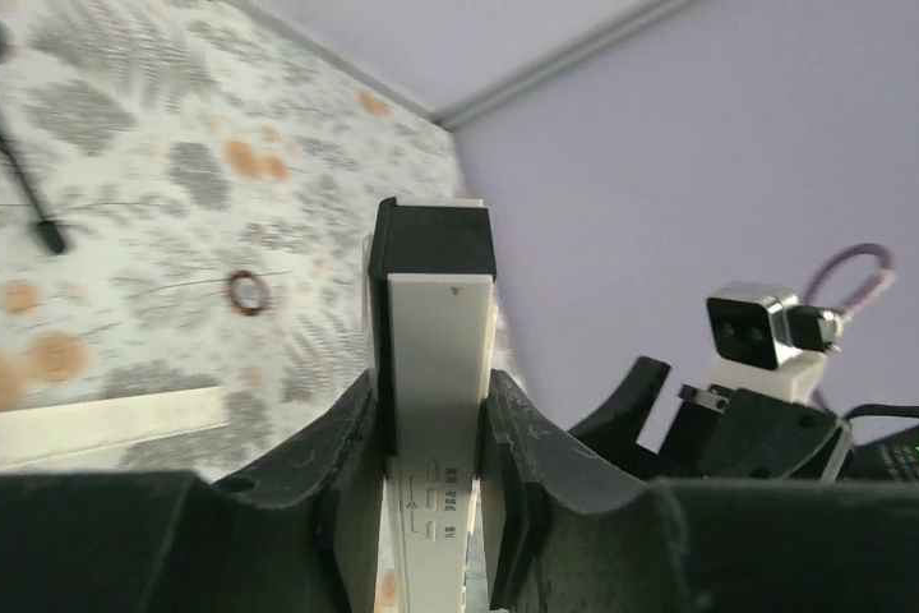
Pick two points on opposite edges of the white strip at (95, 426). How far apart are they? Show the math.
Physical size ~ 2.7 cm
Edge pixels: (92, 403), (99, 448)
Apparent size = sqrt((99 - 92)**2 + (448 - 403)**2) = 46 px
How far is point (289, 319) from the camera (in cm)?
48.6
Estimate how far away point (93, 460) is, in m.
0.315
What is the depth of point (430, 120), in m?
0.961
